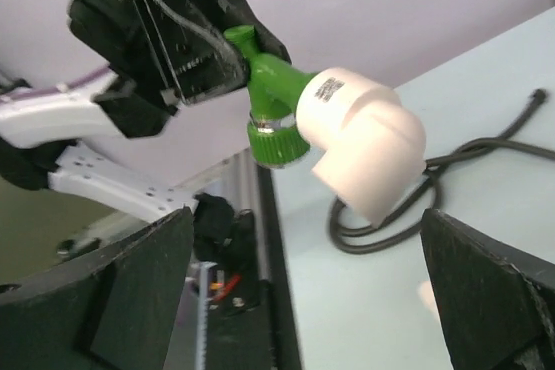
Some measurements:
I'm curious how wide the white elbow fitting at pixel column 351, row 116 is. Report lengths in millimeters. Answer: Around 58 mm
